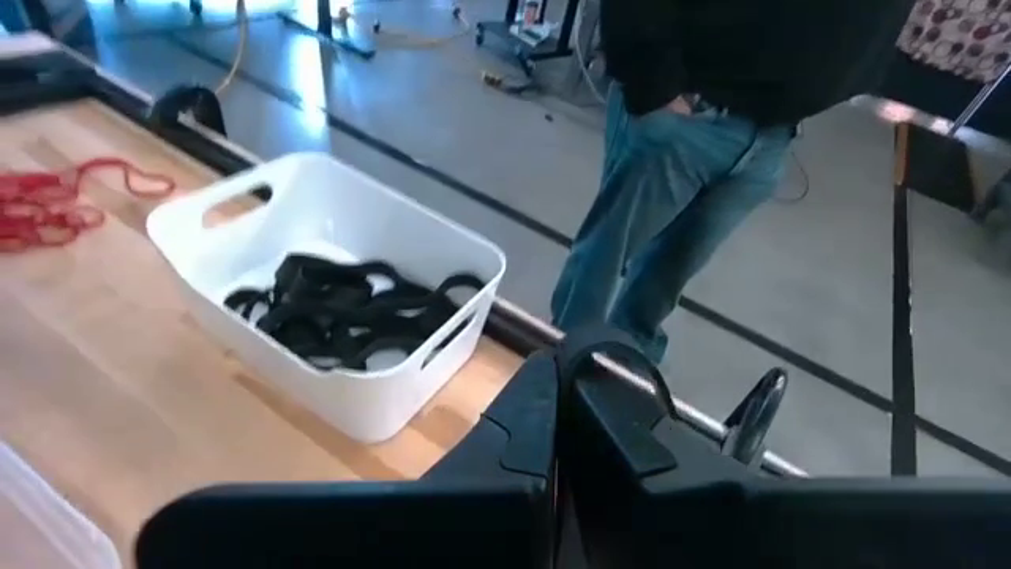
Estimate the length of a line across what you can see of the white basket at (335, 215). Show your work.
True size ≈ 15.4 cm
Edges: (255, 368), (379, 183)
Size in pixels = √((379 - 255)² + (368 - 183)²) = 223 px
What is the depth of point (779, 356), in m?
1.758
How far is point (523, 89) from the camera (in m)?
3.108
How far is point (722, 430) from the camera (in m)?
0.354
